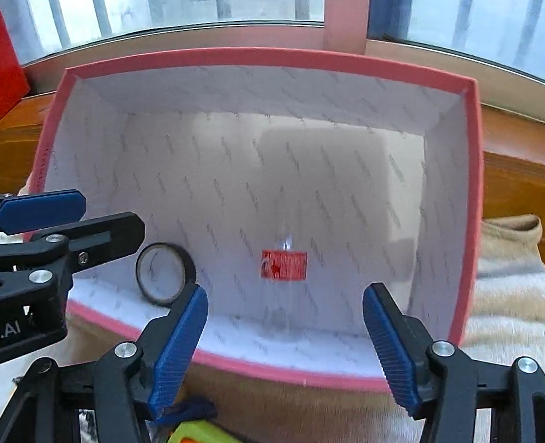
Point [481, 93] sits 25.1 cm from the camera.
Of point [407, 143] and point [195, 425], the camera is closer to point [195, 425].
From the viewpoint of this photo, point [451, 308] is 13.9 cm away.
The depth at point [92, 241] is 10.2 cm.
